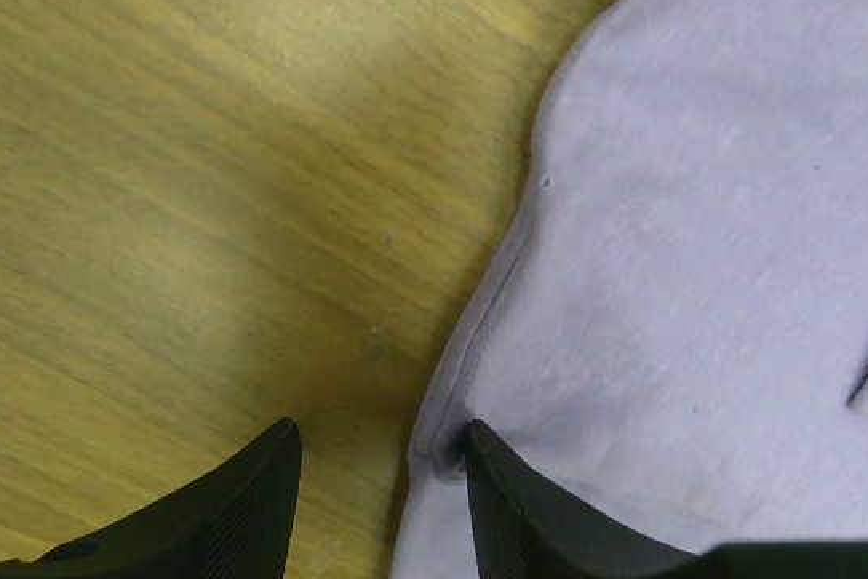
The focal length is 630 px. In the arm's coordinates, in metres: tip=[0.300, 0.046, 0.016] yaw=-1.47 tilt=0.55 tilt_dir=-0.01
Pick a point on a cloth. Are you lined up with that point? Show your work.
Cloth: at (668, 336)
Going straight down, the gripper lands at: (378, 427)
Gap right in the image ≈ 0.069 m
Gap up in the image ≈ 0.022 m
Image right, in the arm's axes = (cos(yaw), sin(yaw)) = (cos(-1.47), sin(-1.47)) = (0.101, -0.995)
Image up, in the arm's axes = (-sin(yaw), cos(yaw)) = (0.995, 0.101)
Move = gap right * image right + gap up * image up = 0.069 * (0.101, -0.995) + 0.022 * (0.995, 0.101) = (0.029, -0.066) m
Target = tip + move = (0.300, 0.046) + (0.029, -0.066) = (0.329, -0.020) m
Length of the move = sqrt(0.029^2 + (-0.066)^2) = 0.072 m
Lined up (within 0.02 m)? 0.072 >= 0.02, so no
